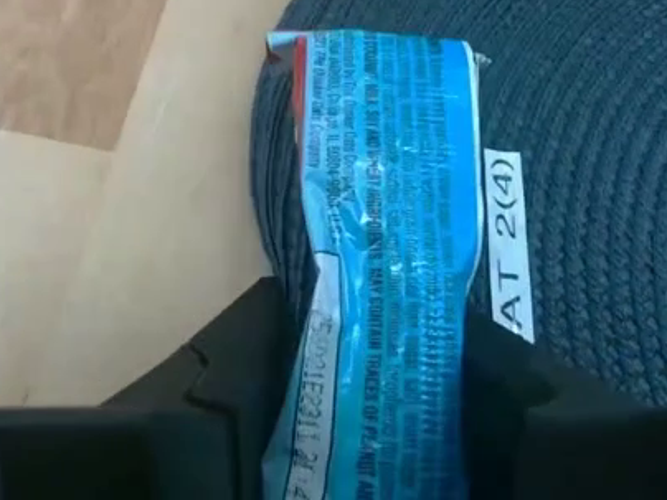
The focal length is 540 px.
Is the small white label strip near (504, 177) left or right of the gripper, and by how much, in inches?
right 1.6 inches
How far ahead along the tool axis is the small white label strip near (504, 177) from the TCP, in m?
0.021 metres
